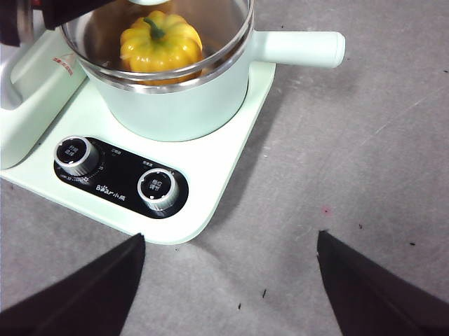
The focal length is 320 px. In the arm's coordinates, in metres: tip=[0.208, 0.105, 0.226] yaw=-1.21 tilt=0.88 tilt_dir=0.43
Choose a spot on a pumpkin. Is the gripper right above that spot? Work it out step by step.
Pumpkin: at (160, 42)
Spot straight below the gripper: (245, 301)
Offset right in the image ≈ -0.075 m
Offset up in the image ≈ 0.215 m
Image right, in the arm's axes = (cos(yaw), sin(yaw)) = (cos(-1.21), sin(-1.21)) = (0.353, -0.936)
Image up, in the arm's axes = (-sin(yaw), cos(yaw)) = (0.936, 0.353)
Move = offset right × image right + offset up × image up = -0.075 × (0.353, -0.936) + 0.215 × (0.936, 0.353) = (0.175, 0.146) m
New position = tip + move = (0.208, 0.105) + (0.175, 0.146) = (0.383, 0.251) m
Distance to move = √(0.175² + 0.146²) = 0.228 m
Lined up (within 0.02 m)? 0.228 ≥ 0.02, so no
